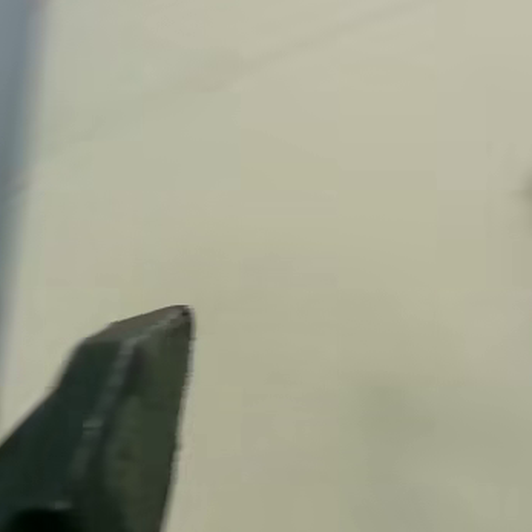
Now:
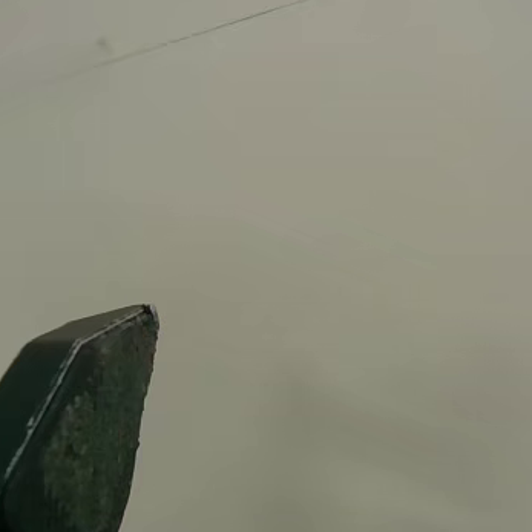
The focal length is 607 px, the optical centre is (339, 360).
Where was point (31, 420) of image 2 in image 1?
on the gripper
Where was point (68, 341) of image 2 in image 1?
on the gripper
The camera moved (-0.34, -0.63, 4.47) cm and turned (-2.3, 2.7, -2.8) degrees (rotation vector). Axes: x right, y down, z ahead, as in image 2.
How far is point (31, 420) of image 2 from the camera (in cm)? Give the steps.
Match in image 1: it moves with the camera, so can't triangulate
Estimated depth ≈ 6.0 cm
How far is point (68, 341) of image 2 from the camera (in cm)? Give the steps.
Match in image 1: it moves with the camera, so can't triangulate
Estimated depth ≈ 7.0 cm
